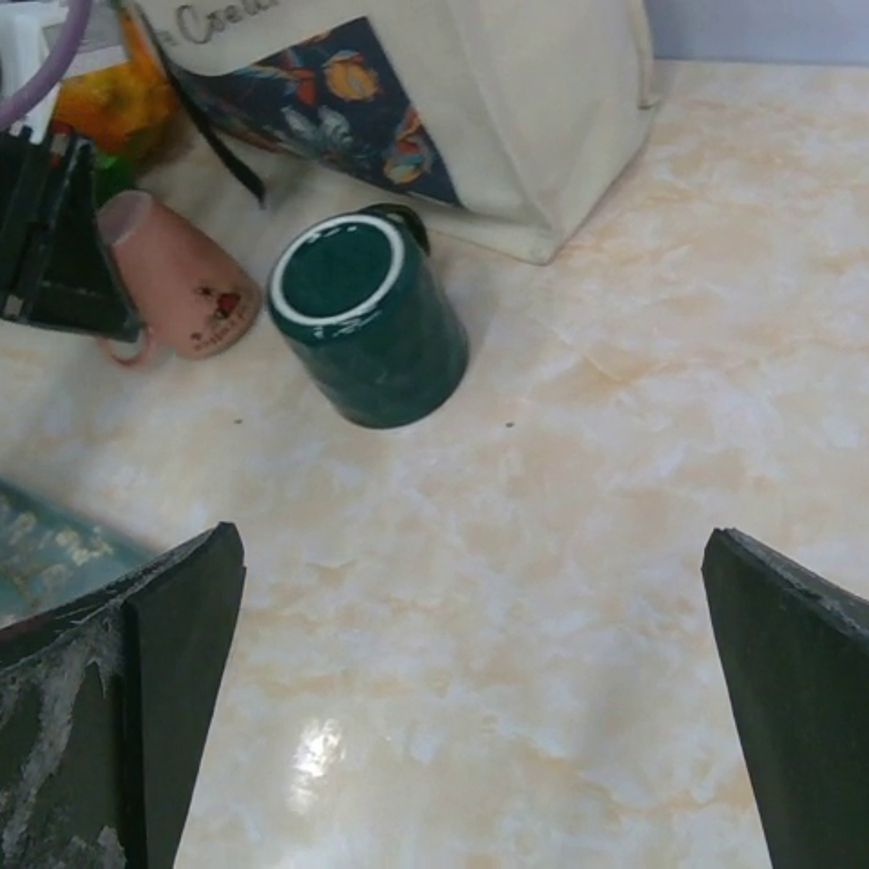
> Suppose someone pokes the blossom-patterned teal tray at (33, 553) so it slides right in the picture; does it go away from the centre or toward the centre of the frame?
A: away from the centre
B: toward the centre
B
> Which edge of the photo, right or left, is the blossom-patterned teal tray at (33, 553) nearer to?
A: left
B: right
A
> If someone said the camera shows the dark green mug on the gripper's right, would you agree or disagree?
A: disagree
B: agree
A
